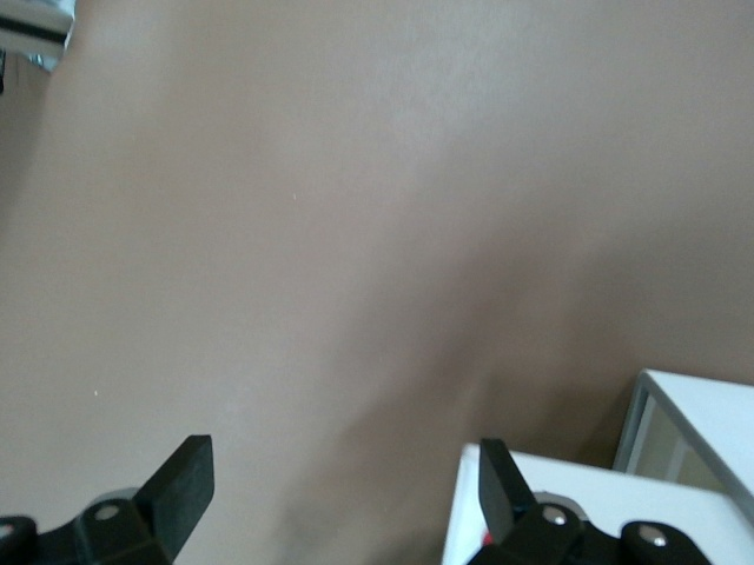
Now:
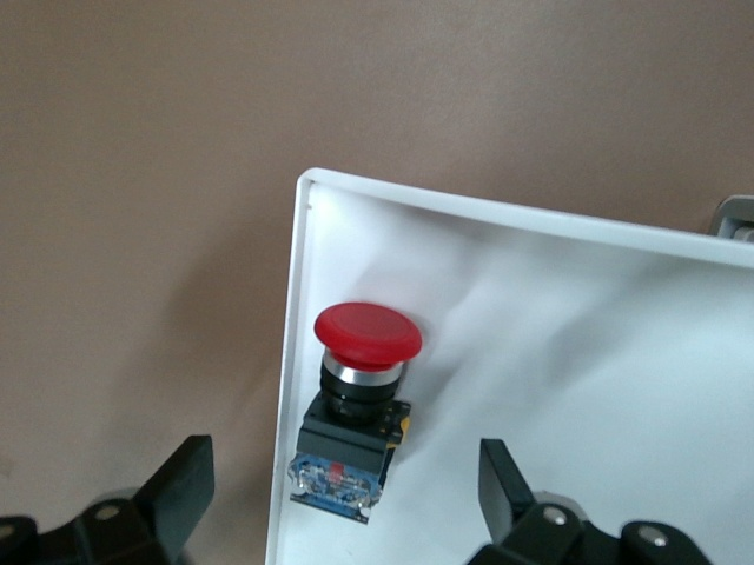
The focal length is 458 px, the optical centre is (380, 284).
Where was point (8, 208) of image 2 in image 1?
[114, 361]
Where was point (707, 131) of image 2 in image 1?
[630, 324]
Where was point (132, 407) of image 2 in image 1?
[212, 501]
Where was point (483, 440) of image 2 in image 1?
on the gripper
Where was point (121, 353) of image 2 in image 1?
hidden
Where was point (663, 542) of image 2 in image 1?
on the gripper
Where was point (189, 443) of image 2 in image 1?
on the gripper
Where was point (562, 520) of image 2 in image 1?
on the gripper
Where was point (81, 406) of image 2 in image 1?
hidden
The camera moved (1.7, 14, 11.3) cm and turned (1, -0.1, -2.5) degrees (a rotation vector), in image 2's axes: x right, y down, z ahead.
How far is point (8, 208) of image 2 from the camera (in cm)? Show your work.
Match in image 1: (114, 361)
Lens distortion: small
Corrected for the turn = (114, 361) rotated by (-1, 0.1, 2.5) degrees = (111, 357)
Shift in y = 357 - 208 = 149 px
Pixels from centre = 357 - 284 = 73 px
Depth = (focal length * move down - pixels from centre * move ahead) / shift = (458 * 14 - 73 * 11.3) / 149 = (6412 - 824.9) / 149 = 5587.1 / 149 = 37.5 cm
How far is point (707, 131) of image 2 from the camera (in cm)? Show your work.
Match in image 1: (630, 324)
Lens distortion: small
Corrected for the turn = (630, 324) rotated by (-1, 0.1, 2.5) degrees = (629, 343)
Shift in y = 343 - 131 = 212 px
Pixels from centre = 343 - 284 = 59 px
Depth = (focal length * move down - pixels from centre * move ahead) / shift = (458 * 14 - 59 * 11.3) / 212 = (6412 - 666.7) / 212 = 5745.3 / 212 = 27.1 cm
